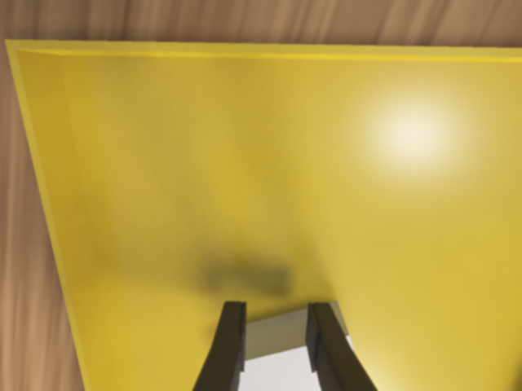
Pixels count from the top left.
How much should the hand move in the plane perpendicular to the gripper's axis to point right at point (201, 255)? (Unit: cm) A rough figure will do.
left by 3 cm; up by 2 cm
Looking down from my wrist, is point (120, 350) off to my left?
yes
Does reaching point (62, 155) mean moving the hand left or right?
left
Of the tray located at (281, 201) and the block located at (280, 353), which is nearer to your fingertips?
the block
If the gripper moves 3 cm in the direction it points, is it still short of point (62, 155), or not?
no
